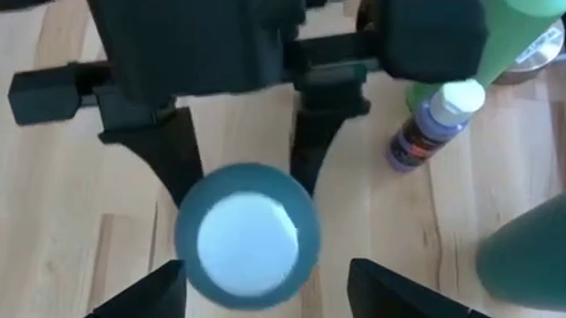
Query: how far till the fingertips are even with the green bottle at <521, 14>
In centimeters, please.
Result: 16.8 cm more.
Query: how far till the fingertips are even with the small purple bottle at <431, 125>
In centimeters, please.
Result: 19.1 cm more.
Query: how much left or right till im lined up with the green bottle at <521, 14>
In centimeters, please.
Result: For the green bottle at <521, 14>: 15.3 cm to the right.
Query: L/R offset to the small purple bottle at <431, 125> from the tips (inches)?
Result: 4.8 in to the right or so.
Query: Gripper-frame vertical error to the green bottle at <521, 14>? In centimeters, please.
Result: In the end effector's frame, the vertical correction needed to align with the green bottle at <521, 14> is 7.8 cm up.
